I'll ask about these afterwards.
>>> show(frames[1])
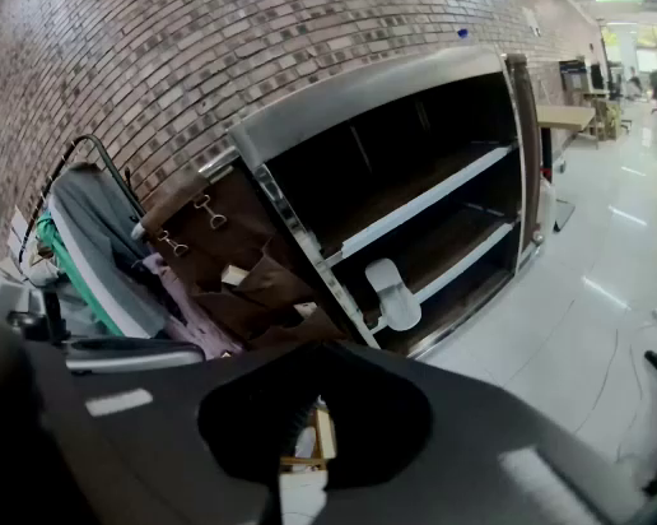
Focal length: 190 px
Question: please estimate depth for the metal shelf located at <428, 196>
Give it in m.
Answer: Approximately 0.428 meters.

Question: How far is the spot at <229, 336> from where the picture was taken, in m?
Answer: Looks like 0.609 meters.

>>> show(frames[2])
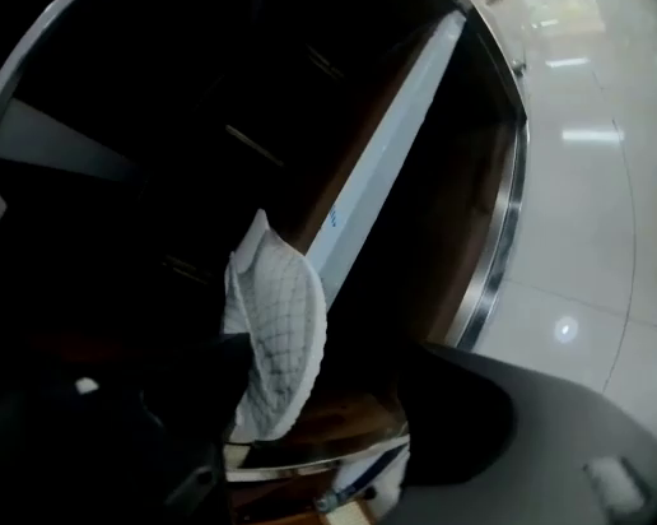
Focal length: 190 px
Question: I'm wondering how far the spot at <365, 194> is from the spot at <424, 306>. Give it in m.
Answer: ~0.274 meters

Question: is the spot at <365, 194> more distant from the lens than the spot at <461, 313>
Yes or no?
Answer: no

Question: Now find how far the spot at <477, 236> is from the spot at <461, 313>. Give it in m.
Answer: roughly 0.150 meters

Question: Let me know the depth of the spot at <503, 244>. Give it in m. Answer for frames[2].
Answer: Maybe 0.310 meters.

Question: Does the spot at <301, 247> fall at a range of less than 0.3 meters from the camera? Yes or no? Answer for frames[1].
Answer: no

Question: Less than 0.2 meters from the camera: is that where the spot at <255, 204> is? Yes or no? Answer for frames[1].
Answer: no

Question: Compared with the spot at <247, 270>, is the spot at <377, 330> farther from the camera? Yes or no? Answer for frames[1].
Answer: yes

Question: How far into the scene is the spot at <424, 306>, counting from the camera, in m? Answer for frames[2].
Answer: 0.333 meters from the camera.

